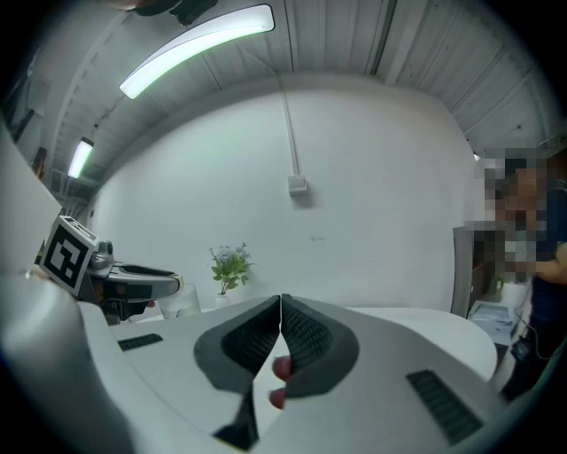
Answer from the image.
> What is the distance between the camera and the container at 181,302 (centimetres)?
approx. 14.2 cm
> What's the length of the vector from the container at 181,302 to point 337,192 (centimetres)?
approx. 65.4 cm
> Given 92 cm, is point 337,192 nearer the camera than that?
yes
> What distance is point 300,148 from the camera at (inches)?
approx. 25.2 in
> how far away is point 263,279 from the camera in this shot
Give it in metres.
approx. 0.596 m
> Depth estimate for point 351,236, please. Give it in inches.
approx. 22.2 in
